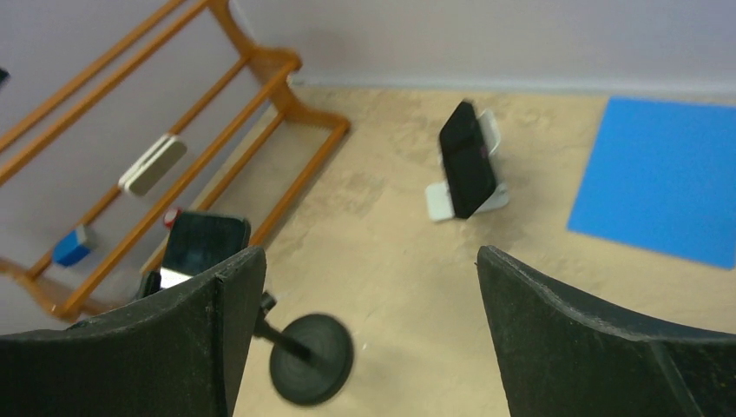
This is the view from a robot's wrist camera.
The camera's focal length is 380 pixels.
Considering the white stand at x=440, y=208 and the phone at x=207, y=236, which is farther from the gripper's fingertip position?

the white stand

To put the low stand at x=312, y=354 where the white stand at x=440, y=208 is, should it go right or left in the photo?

right

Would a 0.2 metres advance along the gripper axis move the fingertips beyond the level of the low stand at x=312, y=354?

yep

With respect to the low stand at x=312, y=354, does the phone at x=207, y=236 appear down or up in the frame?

up

